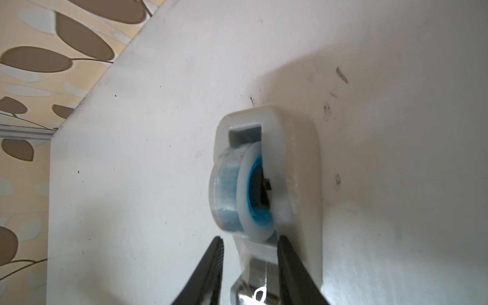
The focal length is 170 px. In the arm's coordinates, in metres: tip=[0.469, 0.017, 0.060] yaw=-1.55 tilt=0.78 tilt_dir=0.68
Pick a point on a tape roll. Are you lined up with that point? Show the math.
Tape roll: at (241, 219)
Going straight down, the gripper lands at: (279, 222)
Offset right in the image ≈ 0.007 m (as if seen from straight overhead; perspective puts the point's pixel left of the landing spot)
Offset up in the image ≈ 0.018 m
Image right, in the arm's axes = (cos(yaw), sin(yaw)) = (cos(-1.55), sin(-1.55)) = (0.021, -1.000)
Image up, in the arm's axes = (-sin(yaw), cos(yaw)) = (1.000, 0.021)
Move = offset right * image right + offset up * image up = 0.007 * (0.021, -1.000) + 0.018 * (1.000, 0.021) = (0.018, -0.007) m
New position = tip + move = (0.469, 0.017) + (0.018, -0.007) = (0.487, 0.010) m
Length of the move = sqrt(0.018^2 + (-0.007)^2) = 0.019 m
Lined up (within 0.02 m)? 0.019 < 0.02, so yes
